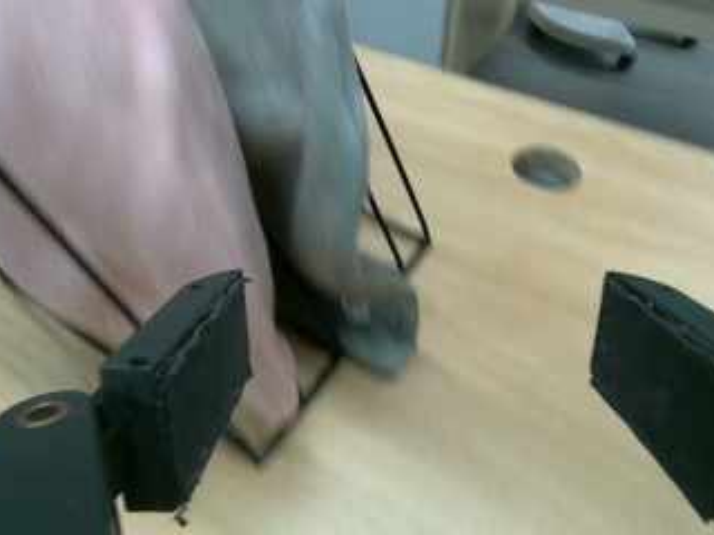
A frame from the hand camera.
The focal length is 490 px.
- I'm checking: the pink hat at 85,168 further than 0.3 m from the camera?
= No.
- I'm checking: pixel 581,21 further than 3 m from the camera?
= No.
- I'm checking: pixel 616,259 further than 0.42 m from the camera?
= No.
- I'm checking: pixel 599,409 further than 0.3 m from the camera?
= No.
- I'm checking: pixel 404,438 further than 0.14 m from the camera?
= Yes.
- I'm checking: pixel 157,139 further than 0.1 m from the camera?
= Yes.
